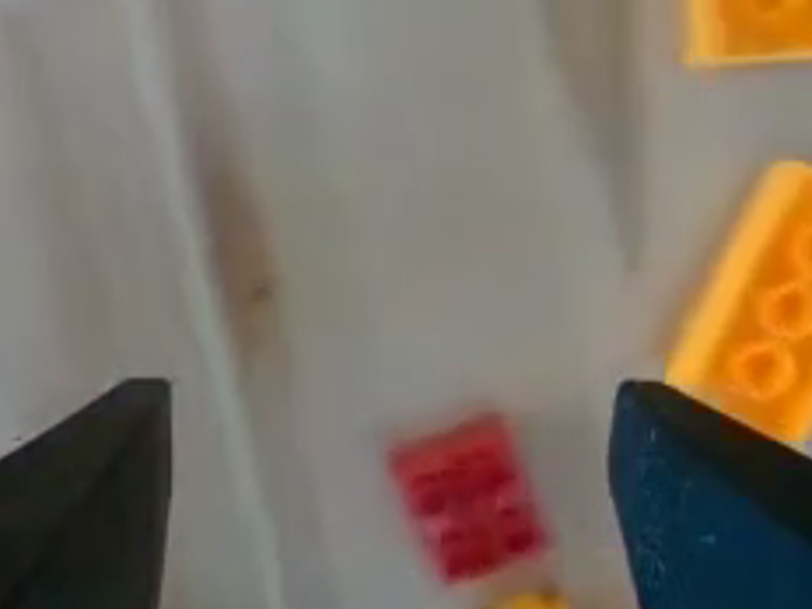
the small red block seen at [460, 477] width (real) (inches) = 1.2
